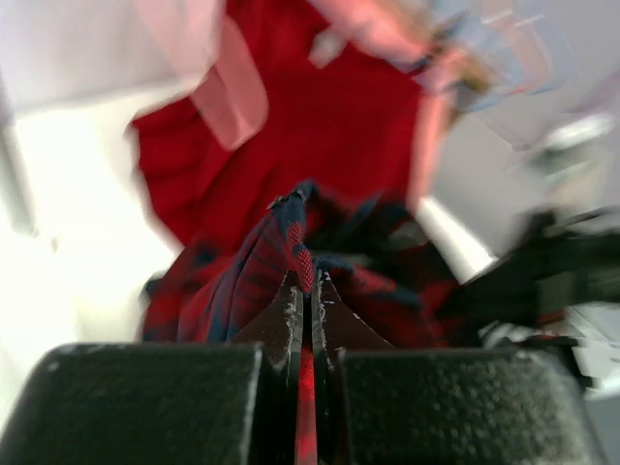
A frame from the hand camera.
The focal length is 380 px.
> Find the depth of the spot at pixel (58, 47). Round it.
~0.54 metres.
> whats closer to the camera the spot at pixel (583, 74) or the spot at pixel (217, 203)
The spot at pixel (217, 203).
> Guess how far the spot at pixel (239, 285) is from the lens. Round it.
~0.15 metres.
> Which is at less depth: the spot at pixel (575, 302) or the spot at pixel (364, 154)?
The spot at pixel (575, 302).
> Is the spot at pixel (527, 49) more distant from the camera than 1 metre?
No.
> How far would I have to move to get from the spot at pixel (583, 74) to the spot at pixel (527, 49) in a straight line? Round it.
~0.09 metres.
